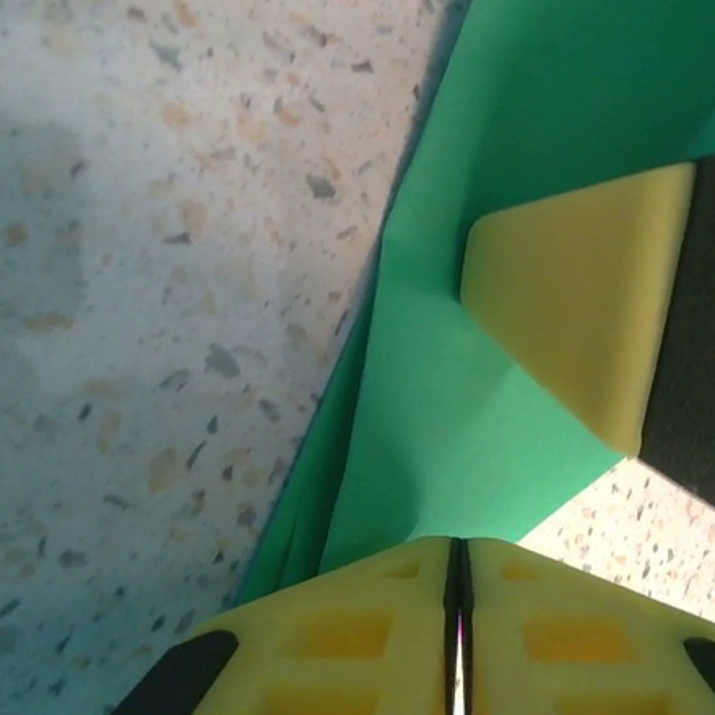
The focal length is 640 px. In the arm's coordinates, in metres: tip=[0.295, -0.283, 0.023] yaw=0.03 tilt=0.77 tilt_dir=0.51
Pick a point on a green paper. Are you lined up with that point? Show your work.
Green paper: at (593, 64)
Going straight down, the gripper lands at: (409, 537)
Offset right in the image ≈ 0.039 m
Offset up in the image ≈ 0.080 m
Image right, in the arm's axes = (cos(yaw), sin(yaw)) = (cos(0.03), sin(0.03)) = (1.000, 0.030)
Image up, in the arm's axes = (-sin(yaw), cos(yaw)) = (-0.030, 1.000)
Move = offset right * image right + offset up * image up = 0.039 * (1.000, 0.030) + 0.080 * (-0.030, 1.000) = (0.037, 0.081) m
New position = tip + move = (0.295, -0.283) + (0.037, 0.081) = (0.332, -0.202) m
Distance to move = sqrt(0.037^2 + 0.081^2) = 0.089 m
Lined up (within 0.02 m)? 0.089 >= 0.02, so no
